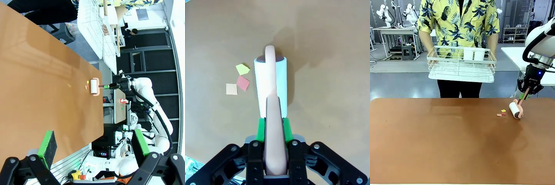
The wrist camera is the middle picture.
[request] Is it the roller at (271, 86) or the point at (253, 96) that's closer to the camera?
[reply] The roller at (271, 86) is closer.
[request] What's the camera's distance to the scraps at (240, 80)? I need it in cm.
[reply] About 26.8 centimeters from the camera.
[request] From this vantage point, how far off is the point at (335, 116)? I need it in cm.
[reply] 25.7 centimeters or so.
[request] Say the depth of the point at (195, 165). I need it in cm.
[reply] I'd estimate 74.1 centimeters.
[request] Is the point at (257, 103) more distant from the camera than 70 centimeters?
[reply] no
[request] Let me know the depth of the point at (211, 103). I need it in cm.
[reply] Looks like 31.9 centimeters.
